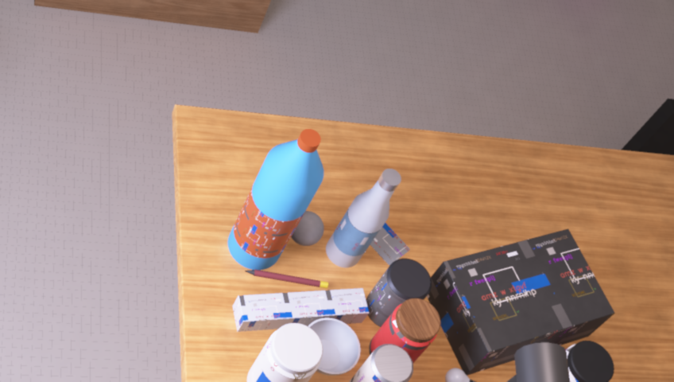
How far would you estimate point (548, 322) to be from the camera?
1853mm

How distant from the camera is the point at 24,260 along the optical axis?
273.7 cm

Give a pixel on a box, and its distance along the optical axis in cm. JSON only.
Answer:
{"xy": [299, 308], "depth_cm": 178.9}

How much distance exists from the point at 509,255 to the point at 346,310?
0.294 meters

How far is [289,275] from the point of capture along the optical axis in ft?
6.063

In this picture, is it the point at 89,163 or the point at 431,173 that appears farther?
the point at 89,163

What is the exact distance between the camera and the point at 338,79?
10.952 feet

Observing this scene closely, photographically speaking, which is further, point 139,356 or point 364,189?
point 139,356

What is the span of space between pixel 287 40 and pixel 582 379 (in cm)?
182.4

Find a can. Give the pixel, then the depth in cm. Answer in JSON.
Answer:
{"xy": [397, 288], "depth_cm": 177.7}

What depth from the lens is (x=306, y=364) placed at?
5.340 feet

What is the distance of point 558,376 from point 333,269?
0.583 metres

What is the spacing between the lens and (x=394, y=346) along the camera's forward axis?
67.21 inches

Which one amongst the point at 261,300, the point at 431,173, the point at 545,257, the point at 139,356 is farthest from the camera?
the point at 139,356

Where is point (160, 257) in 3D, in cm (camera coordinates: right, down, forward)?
(-43.1, 16.3, 285.4)

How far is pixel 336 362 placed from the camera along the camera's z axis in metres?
1.799

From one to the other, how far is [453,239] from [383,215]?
0.836 feet

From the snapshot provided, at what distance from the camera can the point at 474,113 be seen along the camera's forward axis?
343.3 cm

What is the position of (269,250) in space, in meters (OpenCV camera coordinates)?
(-0.103, 0.091, 1.795)
